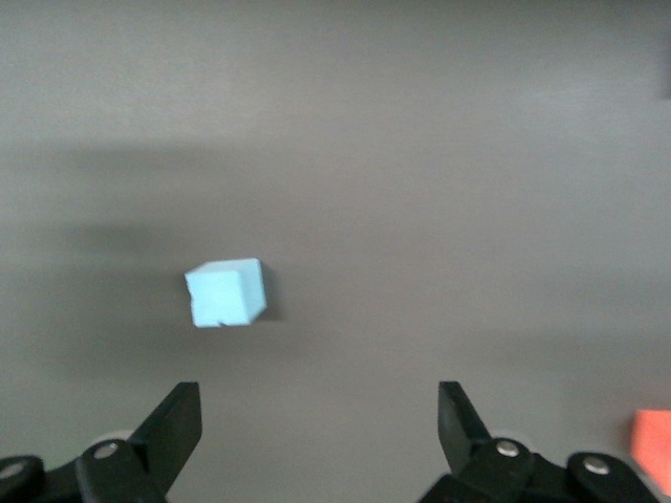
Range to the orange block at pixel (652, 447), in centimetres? Its depth is about 44.5 cm.
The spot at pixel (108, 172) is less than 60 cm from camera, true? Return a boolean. true
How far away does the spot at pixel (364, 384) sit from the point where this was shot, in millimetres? It's 496 mm away.
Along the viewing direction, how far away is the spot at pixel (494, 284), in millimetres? Its depth is about 455 mm.
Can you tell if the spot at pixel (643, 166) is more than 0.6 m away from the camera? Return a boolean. false
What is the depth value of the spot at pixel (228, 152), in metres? About 0.456 m.
